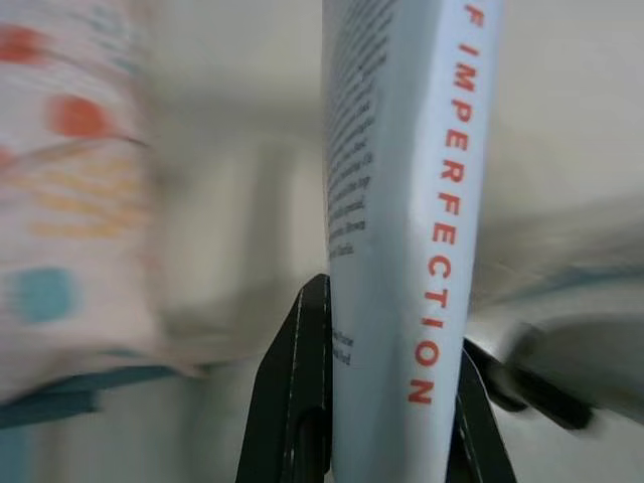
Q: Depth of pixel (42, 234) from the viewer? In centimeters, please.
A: 36.2 cm
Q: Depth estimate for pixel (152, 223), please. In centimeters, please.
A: 44.1 cm
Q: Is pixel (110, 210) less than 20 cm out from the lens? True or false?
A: false
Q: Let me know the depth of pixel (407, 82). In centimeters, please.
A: 6.5 cm
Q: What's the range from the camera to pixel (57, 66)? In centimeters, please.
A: 43.8 cm
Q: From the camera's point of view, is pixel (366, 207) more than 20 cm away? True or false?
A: false
